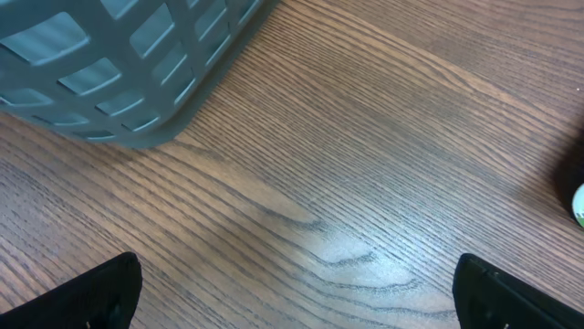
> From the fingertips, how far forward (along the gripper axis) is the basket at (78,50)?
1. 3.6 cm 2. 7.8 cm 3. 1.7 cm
1.
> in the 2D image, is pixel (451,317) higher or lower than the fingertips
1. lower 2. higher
1.
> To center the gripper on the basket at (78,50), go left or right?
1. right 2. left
2.
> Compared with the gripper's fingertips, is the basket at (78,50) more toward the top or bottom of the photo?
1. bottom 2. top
2.
